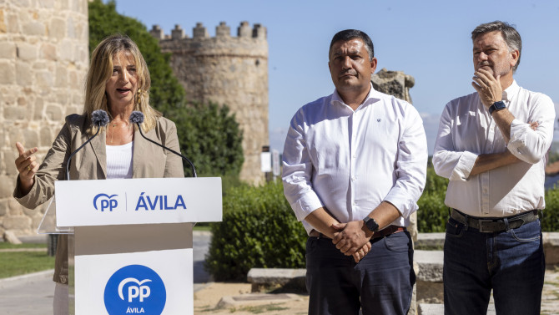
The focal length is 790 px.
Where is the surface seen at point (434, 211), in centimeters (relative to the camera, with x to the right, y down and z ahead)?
(209, 73, 1072)

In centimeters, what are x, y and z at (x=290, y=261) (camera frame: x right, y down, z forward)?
(14, 129, 977)

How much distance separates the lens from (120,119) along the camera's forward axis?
12.5 ft

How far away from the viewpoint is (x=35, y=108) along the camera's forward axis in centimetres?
1767

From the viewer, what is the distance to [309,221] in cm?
368

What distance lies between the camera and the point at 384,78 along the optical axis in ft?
20.8

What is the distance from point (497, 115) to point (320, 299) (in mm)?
1191

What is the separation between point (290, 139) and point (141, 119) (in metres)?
0.74

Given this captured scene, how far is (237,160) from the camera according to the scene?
3831 cm

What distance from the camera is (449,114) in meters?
4.05

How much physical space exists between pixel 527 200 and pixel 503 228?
0.58ft

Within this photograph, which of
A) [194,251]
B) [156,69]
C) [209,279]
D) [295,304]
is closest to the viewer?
[295,304]

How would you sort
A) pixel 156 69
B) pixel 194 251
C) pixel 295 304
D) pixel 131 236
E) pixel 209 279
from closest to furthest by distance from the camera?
pixel 131 236
pixel 295 304
pixel 209 279
pixel 194 251
pixel 156 69

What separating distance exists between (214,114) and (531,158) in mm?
34804

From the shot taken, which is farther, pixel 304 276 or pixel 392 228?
pixel 304 276

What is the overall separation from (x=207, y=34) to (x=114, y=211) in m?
43.5

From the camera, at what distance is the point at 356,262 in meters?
3.61

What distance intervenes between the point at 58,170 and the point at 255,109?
138ft

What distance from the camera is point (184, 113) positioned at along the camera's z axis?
36812 millimetres

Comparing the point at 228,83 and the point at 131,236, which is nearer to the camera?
the point at 131,236

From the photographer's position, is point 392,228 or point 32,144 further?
point 32,144

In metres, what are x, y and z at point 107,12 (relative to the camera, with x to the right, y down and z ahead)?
(-7.90, -6.62, 36.34)

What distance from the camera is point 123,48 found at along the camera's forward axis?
3748 millimetres
